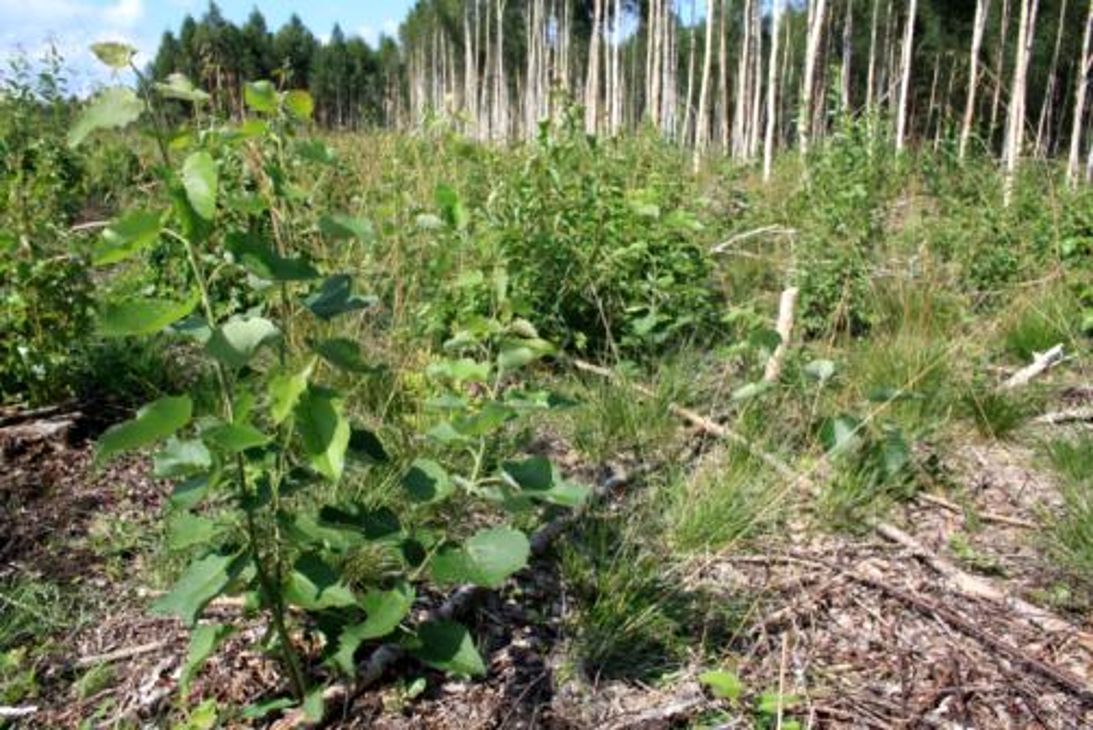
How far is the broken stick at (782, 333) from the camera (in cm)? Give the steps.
Opposite edges: (792, 285), (771, 383)
Physical size ≈ 36.3 cm
Apparent size = √((792 − 771)² + (383 − 285)²) = 100 px
Focal length ≈ 830 px
Distance from the camera = focal length × physical size / apparent size = 830 × 36.3 / 100 = 301.3 cm
